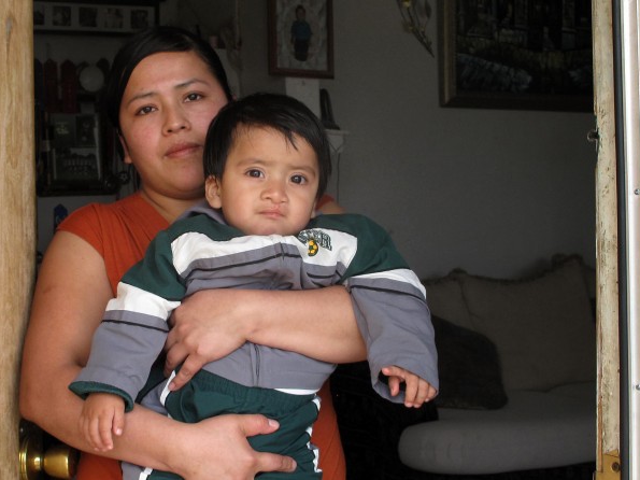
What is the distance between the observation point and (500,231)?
5.48 m

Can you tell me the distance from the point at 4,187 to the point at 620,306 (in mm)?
1010

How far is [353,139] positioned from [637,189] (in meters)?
3.89

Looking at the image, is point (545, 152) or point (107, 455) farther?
point (545, 152)

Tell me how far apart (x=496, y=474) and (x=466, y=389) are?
52 centimetres

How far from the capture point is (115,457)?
1.52 m

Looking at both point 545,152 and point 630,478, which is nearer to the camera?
point 630,478

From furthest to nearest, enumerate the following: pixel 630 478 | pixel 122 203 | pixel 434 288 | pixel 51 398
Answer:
pixel 434 288 → pixel 122 203 → pixel 51 398 → pixel 630 478

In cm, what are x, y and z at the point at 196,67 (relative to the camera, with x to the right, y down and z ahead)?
(-29, -40, 198)

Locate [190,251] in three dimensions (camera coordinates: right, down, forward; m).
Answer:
(-0.24, 0.02, 1.60)

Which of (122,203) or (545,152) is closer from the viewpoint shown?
(122,203)

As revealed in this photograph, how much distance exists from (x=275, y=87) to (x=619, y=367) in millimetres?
3563

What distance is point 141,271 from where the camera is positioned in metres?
1.57

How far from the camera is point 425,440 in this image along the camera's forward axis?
3.88m

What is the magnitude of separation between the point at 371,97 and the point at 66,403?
386cm

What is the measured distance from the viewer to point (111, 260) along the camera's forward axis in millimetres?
1741

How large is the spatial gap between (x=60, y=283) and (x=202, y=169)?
46 cm

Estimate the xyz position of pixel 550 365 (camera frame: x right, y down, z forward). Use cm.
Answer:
(131, 72, 489)

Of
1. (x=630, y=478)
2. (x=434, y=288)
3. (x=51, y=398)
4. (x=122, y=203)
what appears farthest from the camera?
(x=434, y=288)

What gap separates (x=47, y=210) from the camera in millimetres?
5598

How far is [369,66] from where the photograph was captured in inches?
201

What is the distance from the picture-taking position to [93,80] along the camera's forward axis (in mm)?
5520

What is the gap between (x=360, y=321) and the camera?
5.37 ft
